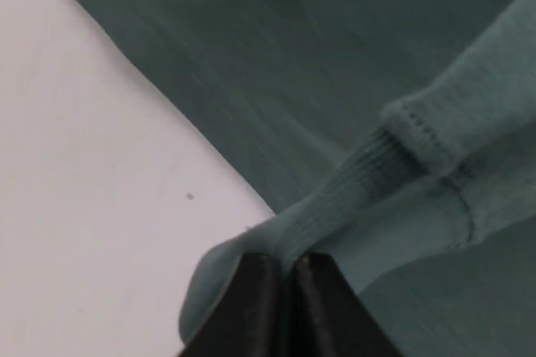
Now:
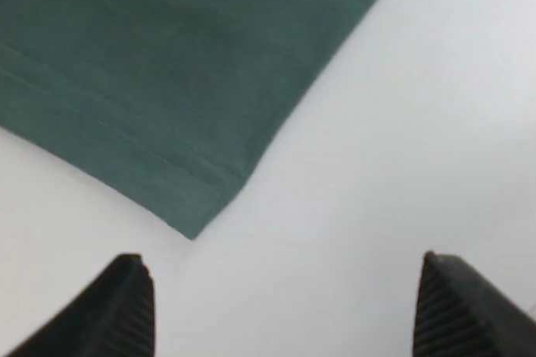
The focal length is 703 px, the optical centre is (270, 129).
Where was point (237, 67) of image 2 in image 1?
out of view
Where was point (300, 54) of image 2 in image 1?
out of view
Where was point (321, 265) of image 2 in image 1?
out of view
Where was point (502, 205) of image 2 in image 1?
out of view
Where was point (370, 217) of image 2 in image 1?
out of view
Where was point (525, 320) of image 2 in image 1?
on the gripper
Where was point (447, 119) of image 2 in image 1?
out of view
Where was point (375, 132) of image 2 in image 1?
out of view
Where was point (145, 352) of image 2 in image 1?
on the gripper
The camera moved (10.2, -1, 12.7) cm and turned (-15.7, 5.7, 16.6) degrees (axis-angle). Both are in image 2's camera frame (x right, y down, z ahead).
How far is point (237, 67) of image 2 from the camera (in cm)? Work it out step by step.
In image 1: out of view, so can't triangulate
Estimated depth ≈ 16.7 cm
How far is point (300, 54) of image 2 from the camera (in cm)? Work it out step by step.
In image 1: out of view, so can't triangulate
Estimated depth ≈ 16.4 cm
